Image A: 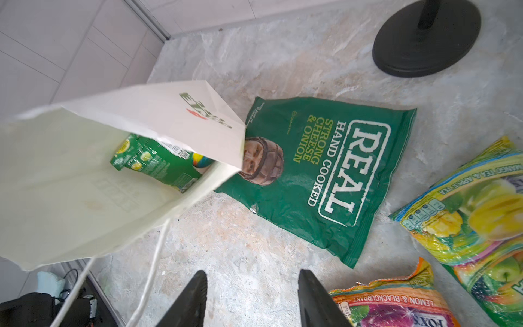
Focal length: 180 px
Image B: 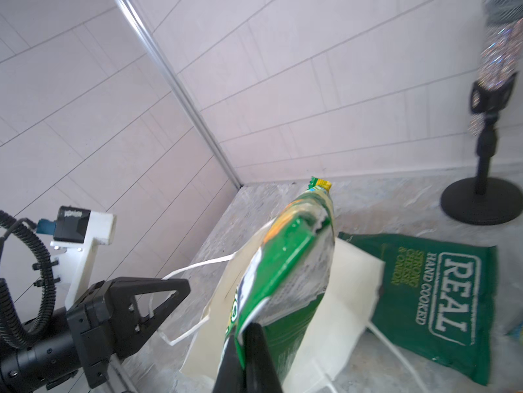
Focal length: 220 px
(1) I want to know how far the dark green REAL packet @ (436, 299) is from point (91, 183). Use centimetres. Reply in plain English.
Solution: 84.2 centimeters or so.
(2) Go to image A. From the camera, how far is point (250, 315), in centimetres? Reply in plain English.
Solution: That's 27.7 centimeters.
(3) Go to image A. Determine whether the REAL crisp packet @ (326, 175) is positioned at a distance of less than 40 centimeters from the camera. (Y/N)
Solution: Y
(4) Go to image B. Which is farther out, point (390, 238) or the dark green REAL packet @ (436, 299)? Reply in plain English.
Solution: Point (390, 238) is further.
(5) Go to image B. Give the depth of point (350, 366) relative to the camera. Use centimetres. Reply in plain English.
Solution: Somewhere near 36.7 centimeters.
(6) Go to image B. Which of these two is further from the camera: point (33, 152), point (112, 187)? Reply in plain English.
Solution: I'd go with point (112, 187).
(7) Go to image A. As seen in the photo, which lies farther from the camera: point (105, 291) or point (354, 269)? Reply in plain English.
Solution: Point (105, 291), it's more distant.
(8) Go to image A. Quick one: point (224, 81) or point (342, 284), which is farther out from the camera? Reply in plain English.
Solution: Point (224, 81).
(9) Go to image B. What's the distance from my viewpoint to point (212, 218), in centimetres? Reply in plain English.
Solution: Roughly 92.4 centimeters from the viewpoint.
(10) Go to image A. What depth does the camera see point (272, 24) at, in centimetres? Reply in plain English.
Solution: Depth: 42.2 centimeters.
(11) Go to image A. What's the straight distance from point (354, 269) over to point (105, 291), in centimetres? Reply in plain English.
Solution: That's roughly 56.0 centimeters.
